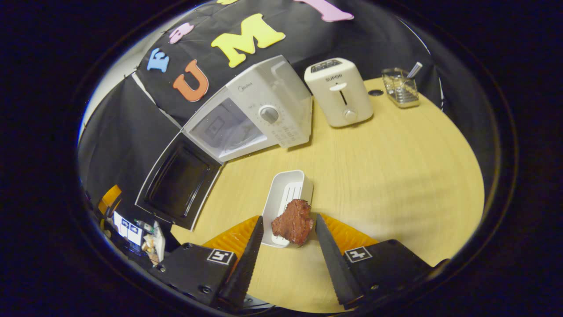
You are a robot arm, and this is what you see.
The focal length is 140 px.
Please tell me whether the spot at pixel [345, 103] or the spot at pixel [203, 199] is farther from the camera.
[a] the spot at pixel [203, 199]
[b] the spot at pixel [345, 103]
[a]

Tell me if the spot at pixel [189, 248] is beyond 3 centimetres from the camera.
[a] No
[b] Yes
[b]

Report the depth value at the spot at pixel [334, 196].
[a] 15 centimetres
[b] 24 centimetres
[b]

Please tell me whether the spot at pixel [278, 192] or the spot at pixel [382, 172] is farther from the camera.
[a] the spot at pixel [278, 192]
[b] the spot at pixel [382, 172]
[a]

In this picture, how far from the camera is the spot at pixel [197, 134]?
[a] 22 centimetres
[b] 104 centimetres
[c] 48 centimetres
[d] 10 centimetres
[c]

